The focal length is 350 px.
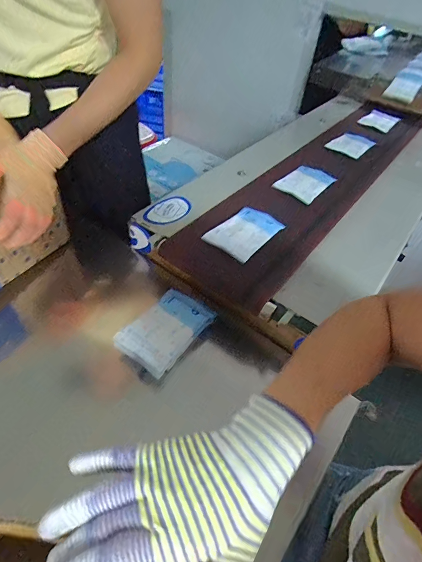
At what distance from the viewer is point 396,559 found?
288 millimetres

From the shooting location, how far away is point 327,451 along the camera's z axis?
46.9cm

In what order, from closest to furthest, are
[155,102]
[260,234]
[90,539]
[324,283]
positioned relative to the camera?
1. [90,539]
2. [324,283]
3. [260,234]
4. [155,102]

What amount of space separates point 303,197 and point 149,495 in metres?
0.603

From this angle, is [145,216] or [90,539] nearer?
[90,539]

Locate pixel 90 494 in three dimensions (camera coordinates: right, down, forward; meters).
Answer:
(-0.081, 0.144, 0.233)

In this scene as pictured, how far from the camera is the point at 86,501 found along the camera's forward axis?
23.2 centimetres

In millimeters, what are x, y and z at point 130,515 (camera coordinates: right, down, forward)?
(-52, 153, 224)

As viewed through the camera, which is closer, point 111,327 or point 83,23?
point 83,23

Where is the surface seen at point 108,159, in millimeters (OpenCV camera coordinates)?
(-224, -265, 752)

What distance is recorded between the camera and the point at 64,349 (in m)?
1.043

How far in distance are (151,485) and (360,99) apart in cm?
129.0

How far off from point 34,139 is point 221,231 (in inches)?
12.17

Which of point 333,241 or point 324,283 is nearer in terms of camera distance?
point 324,283

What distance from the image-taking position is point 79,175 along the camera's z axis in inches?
29.54

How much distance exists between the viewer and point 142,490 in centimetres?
23.5

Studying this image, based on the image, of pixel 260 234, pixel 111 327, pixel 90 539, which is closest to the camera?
pixel 90 539

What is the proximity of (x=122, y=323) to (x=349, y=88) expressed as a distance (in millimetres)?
1081

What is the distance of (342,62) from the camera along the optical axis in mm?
1429

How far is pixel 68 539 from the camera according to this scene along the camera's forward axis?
0.225 m

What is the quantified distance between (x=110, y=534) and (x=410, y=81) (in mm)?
1401

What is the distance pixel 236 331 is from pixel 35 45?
53.5 centimetres

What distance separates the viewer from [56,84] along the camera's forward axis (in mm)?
553
